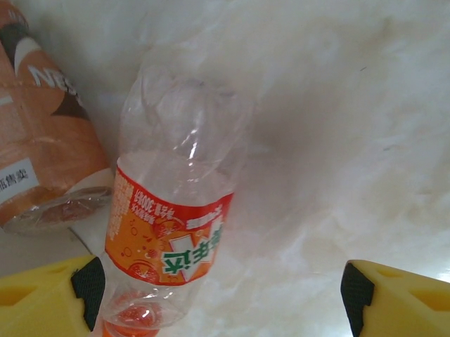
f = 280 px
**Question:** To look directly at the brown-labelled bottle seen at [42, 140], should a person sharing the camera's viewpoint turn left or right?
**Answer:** left

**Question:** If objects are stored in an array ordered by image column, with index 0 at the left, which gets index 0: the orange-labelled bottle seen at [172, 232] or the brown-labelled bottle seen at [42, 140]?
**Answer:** the brown-labelled bottle

